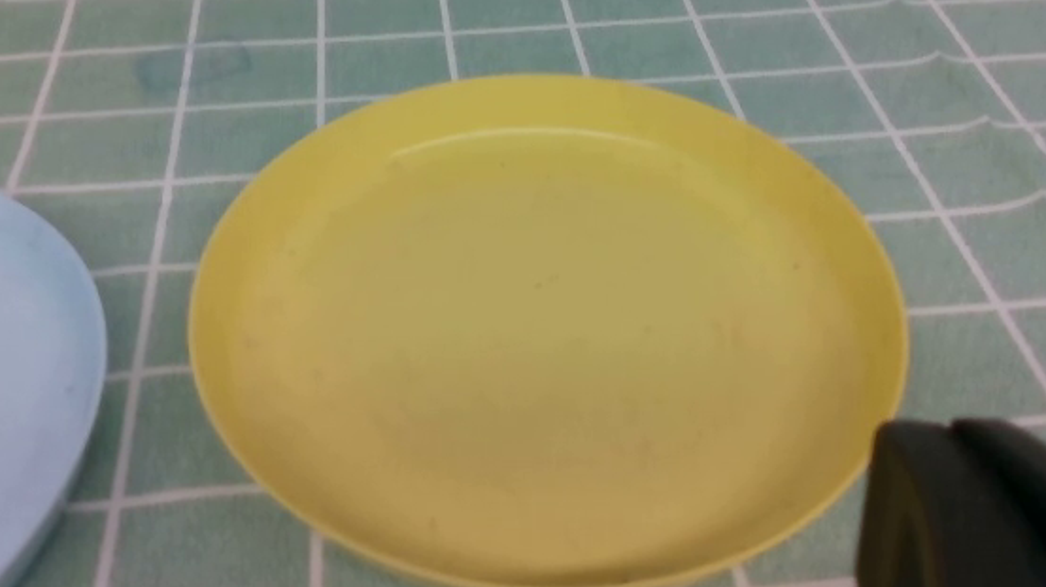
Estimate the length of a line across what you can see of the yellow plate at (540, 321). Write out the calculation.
Actual size: about 18.6 cm
Edges: (189, 338), (907, 338)
Apparent size = 907 - 189 = 718 px
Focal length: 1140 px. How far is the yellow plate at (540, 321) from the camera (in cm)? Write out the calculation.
Depth = focal length * actual size / apparent size = 1140 * 18.6 / 718 = 29.5 cm
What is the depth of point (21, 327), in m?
0.317
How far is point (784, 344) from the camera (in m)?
0.316
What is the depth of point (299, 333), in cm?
31.6
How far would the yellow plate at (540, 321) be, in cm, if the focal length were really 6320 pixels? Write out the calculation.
Depth = focal length * actual size / apparent size = 6320 * 18.6 / 718 = 163.7 cm
